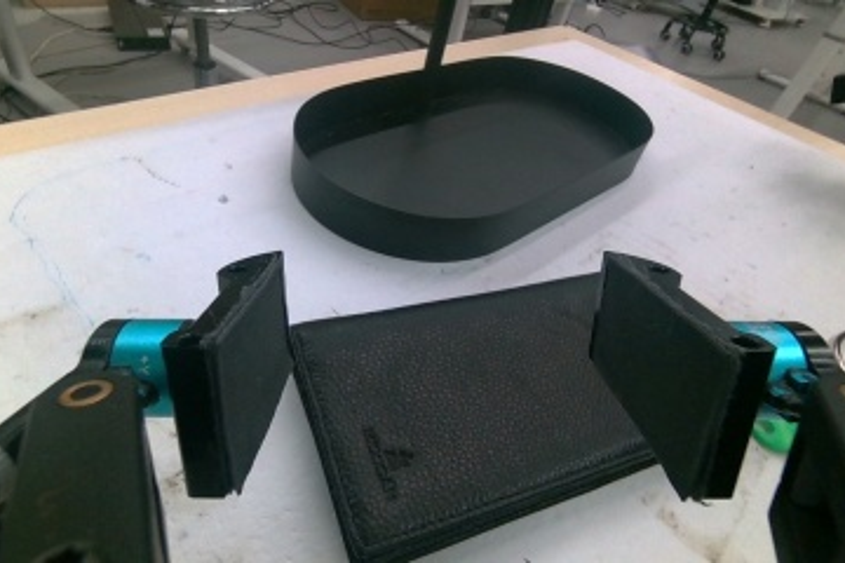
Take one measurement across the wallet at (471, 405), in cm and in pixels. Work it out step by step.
Real span ≈ 9.2 cm
Edges: (441, 304), (505, 520)
Span in the image = √((505 - 441)² + (520 - 304)²) = 225 px
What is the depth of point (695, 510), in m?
0.195
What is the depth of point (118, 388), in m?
0.068
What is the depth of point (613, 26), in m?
3.039
